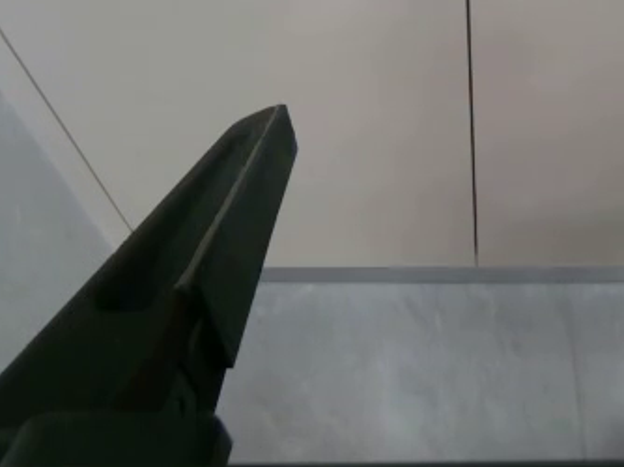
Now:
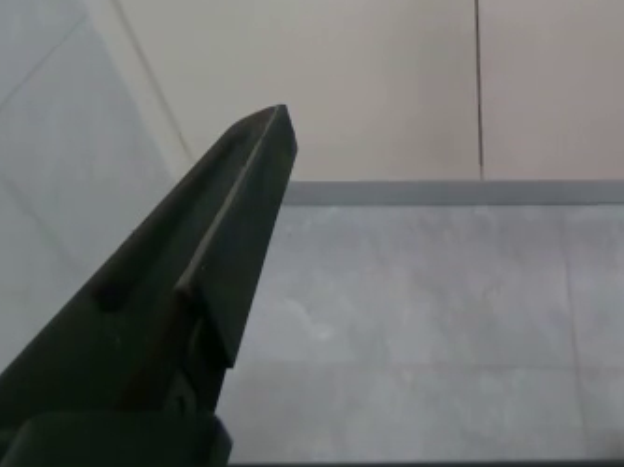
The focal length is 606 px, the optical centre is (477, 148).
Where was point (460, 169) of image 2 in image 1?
[451, 253]
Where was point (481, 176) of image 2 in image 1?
[475, 262]
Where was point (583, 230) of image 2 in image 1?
[592, 312]
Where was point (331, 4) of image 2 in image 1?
[293, 85]
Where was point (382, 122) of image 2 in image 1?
[359, 207]
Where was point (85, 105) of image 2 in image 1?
out of view
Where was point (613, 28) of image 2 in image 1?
out of view
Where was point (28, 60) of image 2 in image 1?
out of view
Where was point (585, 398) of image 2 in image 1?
out of view
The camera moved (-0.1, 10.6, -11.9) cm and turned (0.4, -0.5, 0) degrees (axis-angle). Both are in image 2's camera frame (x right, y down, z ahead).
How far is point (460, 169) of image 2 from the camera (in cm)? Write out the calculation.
Match in image 1: (451, 253)
Lens distortion: small
With the camera's turn undone = (451, 253) rotated by (-0.4, 0.5, 0) degrees = (456, 257)
Shift in y = 257 - 169 = 88 px
Pixels from centre = 257 - 148 = 109 px
Depth = (focal length * move down - pixels from centre * move ahead) / shift = (606 * 10.6 - 109 * (-11.9)) / 88 = (6423.6 - (-1297.1)) / 88 = 7720.7 / 88 = 87.7 cm
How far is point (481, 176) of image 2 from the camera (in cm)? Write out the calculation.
Match in image 1: (475, 262)
Lens distortion: small
With the camera's turn undone = (475, 262) rotated by (-0.4, 0.5, 0) degrees = (480, 266)
Shift in y = 266 - 176 = 90 px
Pixels from centre = 266 - 148 = 118 px
Depth = (focal length * move down - pixels from centre * move ahead) / shift = (606 * 10.6 - 118 * (-11.9)) / 90 = (6423.6 - (-1404.2)) / 90 = 7827.8 / 90 = 87.0 cm
